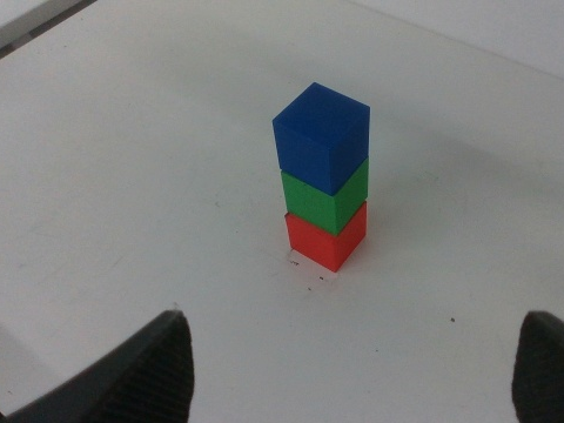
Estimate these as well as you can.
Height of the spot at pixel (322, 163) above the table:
13.8 centimeters
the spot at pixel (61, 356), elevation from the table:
0.0 centimeters
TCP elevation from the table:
30.0 centimeters
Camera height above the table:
41.5 centimeters
